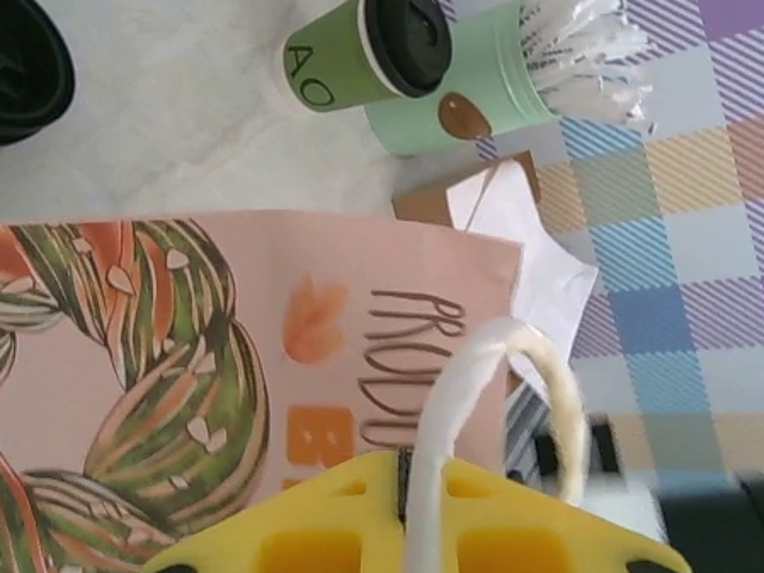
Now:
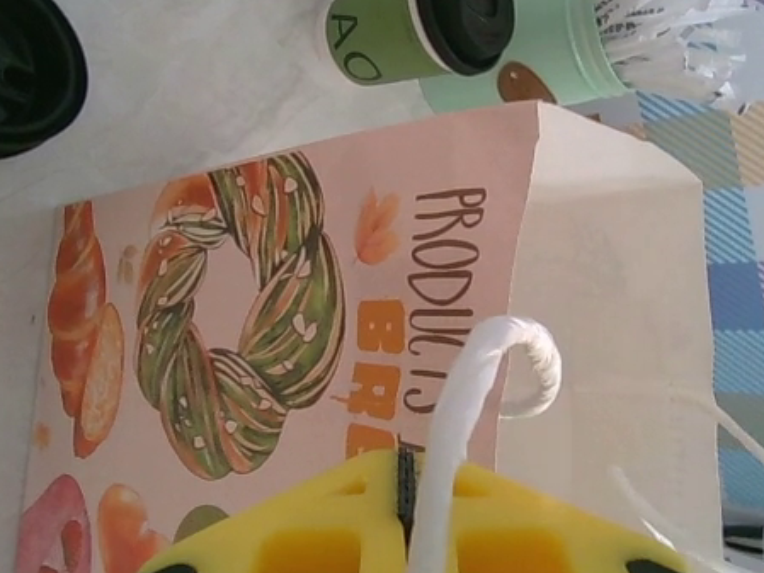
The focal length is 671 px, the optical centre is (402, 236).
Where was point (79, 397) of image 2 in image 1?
moved
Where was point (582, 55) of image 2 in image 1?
[513, 86]
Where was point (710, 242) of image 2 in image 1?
[637, 269]
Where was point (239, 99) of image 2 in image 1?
[205, 117]
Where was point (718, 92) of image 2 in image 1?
[630, 113]
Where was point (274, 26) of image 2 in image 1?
[237, 55]
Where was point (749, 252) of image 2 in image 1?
[672, 276]
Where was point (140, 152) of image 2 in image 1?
[115, 156]
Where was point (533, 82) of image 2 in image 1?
[470, 110]
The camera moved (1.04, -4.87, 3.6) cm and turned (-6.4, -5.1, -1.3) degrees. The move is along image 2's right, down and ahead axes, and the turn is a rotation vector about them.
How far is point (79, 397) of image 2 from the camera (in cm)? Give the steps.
Match in image 1: it moved, so can't triangulate
Depth by eye ≈ 27.1 cm
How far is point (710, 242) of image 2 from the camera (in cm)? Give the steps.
Match in image 1: (637, 269)
Lens distortion: small
Without the rotation = (637, 269) rotated by (6.4, 5.1, 1.3) degrees = (707, 200)
Disparity in y = 200 - 242 = -42 px
Pixels from centre = 200 - 236 = -36 px
Depth = (focal length * move down - pixels from centre * move ahead) / disparity = (671 * (-4.87) - (-36) * 3.6) / (-42) = (-3267.77 - (-129.6)) / (-42) = -3138.17 / (-42) = 74.7 cm
